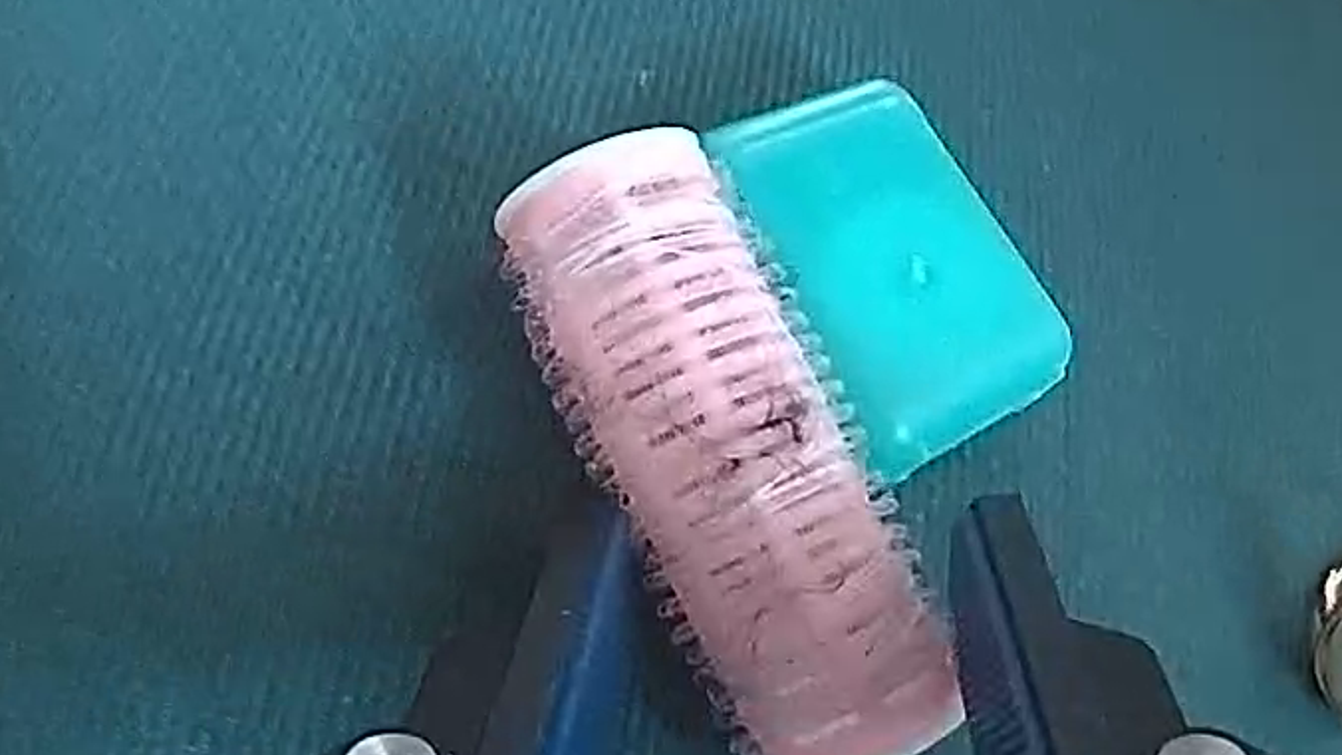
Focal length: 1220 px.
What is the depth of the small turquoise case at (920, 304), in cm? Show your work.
True size ≈ 4.8 cm
Edges: (815, 99), (983, 426)
Size in pixels = √((983 - 815)² + (426 - 99)²) = 368 px
Depth = focal length · true size / size in pixels = 1220 · 4.8 / 368 = 15.9 cm
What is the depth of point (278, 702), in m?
0.113
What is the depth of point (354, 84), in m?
0.156
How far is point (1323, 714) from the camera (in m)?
0.165
